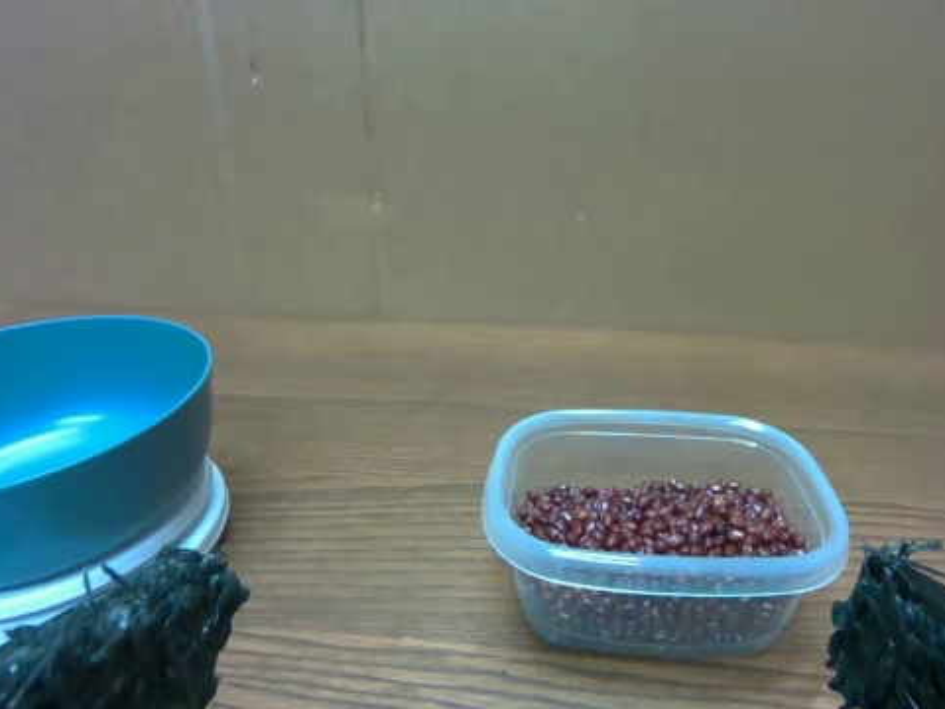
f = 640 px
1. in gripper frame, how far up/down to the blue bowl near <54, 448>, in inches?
5.0 inches down
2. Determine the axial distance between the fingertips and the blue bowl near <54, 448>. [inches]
about 9.0 inches
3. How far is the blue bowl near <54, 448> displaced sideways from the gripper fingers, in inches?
10.9 inches left
